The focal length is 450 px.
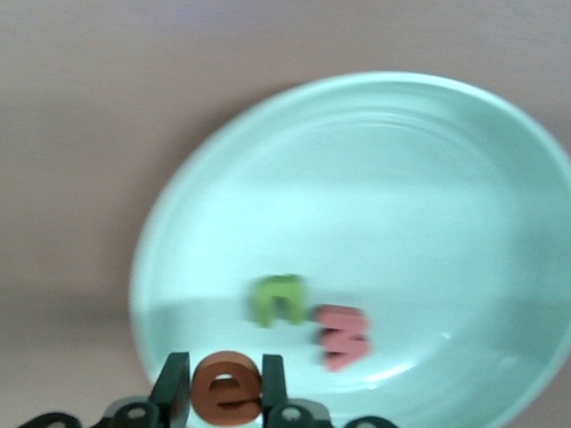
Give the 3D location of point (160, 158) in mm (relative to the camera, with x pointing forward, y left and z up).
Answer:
(186, 53, 23)

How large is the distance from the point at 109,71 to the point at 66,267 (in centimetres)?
9.0

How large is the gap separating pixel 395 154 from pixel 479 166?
0.121ft

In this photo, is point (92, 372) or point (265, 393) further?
point (92, 372)

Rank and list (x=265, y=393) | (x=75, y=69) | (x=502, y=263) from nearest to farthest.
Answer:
(x=265, y=393)
(x=75, y=69)
(x=502, y=263)

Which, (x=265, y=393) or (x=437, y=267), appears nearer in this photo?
(x=265, y=393)

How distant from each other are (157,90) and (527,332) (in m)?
0.204

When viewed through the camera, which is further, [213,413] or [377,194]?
[377,194]

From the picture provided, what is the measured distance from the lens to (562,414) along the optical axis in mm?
261

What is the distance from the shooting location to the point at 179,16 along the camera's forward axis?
0.556 feet

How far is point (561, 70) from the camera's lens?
0.641ft

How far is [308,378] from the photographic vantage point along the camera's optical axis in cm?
22.6

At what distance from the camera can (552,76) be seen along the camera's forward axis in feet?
0.642

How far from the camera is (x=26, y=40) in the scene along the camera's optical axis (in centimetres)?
16.5

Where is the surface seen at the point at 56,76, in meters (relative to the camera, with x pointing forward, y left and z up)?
(0.170, 0.091, 0.055)

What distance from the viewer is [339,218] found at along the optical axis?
199mm

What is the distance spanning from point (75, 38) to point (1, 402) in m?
0.184

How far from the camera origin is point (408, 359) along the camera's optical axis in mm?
230

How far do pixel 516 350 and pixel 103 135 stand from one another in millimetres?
217

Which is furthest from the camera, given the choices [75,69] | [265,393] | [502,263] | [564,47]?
[502,263]

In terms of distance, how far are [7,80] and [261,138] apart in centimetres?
10.3

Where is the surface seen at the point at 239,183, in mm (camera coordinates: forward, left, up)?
(183, 19, 13)

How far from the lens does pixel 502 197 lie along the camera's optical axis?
0.200m
